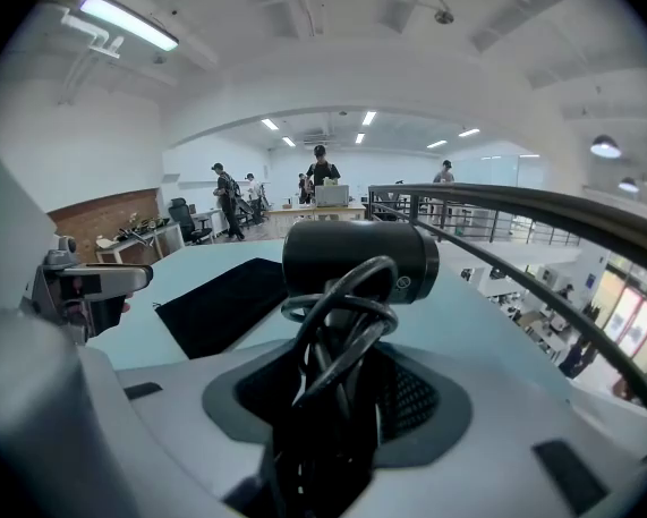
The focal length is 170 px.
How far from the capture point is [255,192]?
4817mm

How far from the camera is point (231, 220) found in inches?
147.83

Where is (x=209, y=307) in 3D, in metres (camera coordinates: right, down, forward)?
(-0.254, 0.107, 0.337)

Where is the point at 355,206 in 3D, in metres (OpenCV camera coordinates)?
(0.392, -0.654, 2.064)

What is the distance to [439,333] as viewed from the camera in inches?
9.53

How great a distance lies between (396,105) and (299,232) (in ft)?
9.301

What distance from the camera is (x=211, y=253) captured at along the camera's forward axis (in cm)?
69.5

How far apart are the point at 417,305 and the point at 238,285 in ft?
1.399

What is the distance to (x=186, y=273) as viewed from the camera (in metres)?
0.520

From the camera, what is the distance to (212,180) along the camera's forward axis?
3.729 meters

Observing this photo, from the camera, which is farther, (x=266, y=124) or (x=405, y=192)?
(x=266, y=124)

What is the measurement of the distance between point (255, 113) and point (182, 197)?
229.5 cm

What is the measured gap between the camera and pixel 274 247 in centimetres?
69.9

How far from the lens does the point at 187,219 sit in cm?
279.7

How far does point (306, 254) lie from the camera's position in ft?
0.366

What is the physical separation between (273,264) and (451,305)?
48.1cm

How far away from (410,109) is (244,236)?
4198 mm

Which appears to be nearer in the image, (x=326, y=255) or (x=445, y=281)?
(x=326, y=255)

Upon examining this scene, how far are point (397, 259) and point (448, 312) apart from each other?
0.291m

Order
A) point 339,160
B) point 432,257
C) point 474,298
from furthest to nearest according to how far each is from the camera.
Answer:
point 339,160 → point 474,298 → point 432,257

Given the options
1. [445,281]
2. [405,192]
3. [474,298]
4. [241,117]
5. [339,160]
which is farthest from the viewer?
[339,160]

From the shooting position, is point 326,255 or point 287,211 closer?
point 326,255

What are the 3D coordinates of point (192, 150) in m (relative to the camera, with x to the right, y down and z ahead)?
(-2.865, -2.324, 2.854)
